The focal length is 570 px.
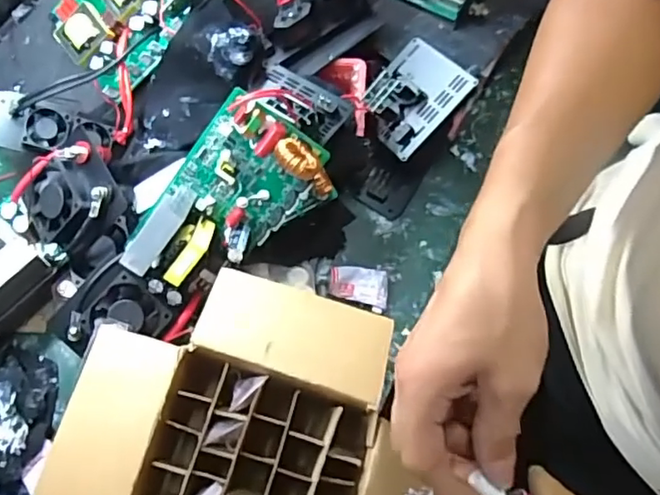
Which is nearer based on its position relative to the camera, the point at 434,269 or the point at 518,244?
the point at 518,244

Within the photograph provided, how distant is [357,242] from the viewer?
23.70 inches

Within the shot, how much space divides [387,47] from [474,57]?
9.1 cm

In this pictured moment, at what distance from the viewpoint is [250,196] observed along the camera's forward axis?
0.481 metres

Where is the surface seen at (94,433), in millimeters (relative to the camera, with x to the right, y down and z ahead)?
(-173, 136, 403)

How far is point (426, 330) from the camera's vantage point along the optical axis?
0.309m

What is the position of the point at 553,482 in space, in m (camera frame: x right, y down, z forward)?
(0.111, 0.119, 0.328)

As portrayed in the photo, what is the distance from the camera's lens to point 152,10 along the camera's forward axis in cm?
50.2

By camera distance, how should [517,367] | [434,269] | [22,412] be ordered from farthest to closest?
[434,269]
[22,412]
[517,367]

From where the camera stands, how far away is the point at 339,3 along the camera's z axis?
21.83 inches

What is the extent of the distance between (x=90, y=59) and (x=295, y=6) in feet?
0.689

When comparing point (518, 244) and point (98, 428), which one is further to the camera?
point (98, 428)

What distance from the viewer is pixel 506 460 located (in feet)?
1.060

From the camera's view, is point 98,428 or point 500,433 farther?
point 98,428

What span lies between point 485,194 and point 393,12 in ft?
1.277

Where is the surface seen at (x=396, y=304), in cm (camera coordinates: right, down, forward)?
(6.1, 5.4, 58.8)

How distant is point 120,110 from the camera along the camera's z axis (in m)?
0.543

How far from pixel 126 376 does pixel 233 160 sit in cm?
19.2

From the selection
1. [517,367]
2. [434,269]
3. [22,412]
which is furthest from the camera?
[434,269]

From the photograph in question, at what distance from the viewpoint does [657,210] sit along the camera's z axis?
0.388 metres

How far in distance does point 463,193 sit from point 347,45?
0.198 m

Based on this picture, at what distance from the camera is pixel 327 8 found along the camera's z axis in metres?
0.553
